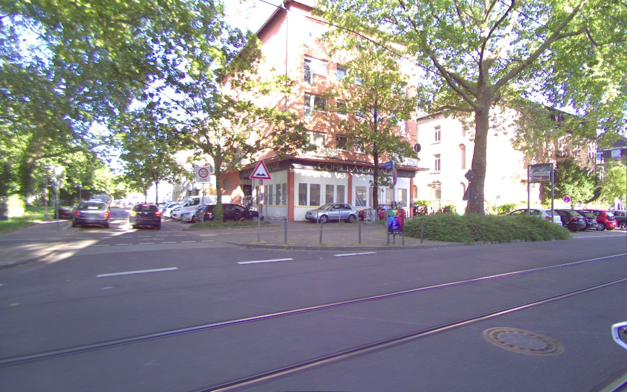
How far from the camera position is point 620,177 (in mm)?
47817

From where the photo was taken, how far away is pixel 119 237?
12284mm

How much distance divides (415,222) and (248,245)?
7.42m

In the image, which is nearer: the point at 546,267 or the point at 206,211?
the point at 546,267

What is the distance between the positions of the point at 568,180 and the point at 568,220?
2453 cm

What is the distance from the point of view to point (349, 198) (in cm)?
2718

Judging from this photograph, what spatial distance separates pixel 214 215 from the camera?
62.1 feet

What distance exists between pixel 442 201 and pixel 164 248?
3319cm

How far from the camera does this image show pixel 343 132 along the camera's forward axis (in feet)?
87.8

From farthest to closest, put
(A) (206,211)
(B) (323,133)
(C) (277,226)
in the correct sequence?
(B) (323,133)
(A) (206,211)
(C) (277,226)

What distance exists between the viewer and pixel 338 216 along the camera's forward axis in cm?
2223

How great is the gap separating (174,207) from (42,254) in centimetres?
1720

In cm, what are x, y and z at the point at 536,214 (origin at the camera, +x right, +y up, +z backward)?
(1113, -78, -1626)

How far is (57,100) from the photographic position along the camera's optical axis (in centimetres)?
1877

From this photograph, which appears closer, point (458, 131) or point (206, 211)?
point (206, 211)

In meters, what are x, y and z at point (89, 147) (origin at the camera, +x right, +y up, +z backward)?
(-20.61, 4.45, -29.31)

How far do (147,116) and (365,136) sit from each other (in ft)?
46.9

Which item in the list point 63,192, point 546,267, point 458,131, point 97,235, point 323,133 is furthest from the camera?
point 63,192

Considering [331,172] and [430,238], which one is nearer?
[430,238]

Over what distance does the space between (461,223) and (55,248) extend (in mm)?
14600

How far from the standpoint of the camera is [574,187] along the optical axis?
39423mm

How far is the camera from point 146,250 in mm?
9782

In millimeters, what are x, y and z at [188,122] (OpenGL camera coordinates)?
(-7854, 4510, -19832)
